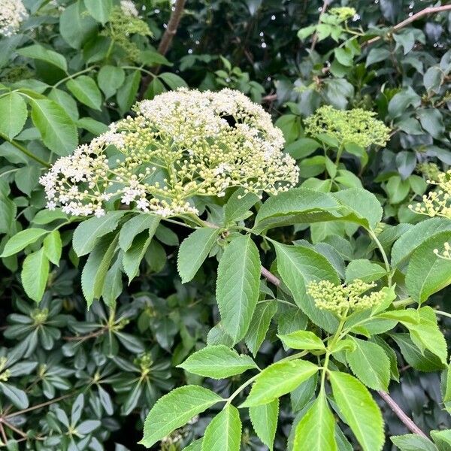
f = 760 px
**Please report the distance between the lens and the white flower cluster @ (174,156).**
about 22.0 inches

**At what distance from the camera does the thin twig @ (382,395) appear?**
about 20.3 inches

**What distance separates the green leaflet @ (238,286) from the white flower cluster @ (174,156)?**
about 4.4 inches

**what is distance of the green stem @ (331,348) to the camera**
about 18.3 inches

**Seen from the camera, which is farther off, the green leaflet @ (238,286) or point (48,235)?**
point (48,235)

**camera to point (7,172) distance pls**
about 28.1 inches

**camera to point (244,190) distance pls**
about 22.3 inches

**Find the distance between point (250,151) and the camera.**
about 22.9 inches

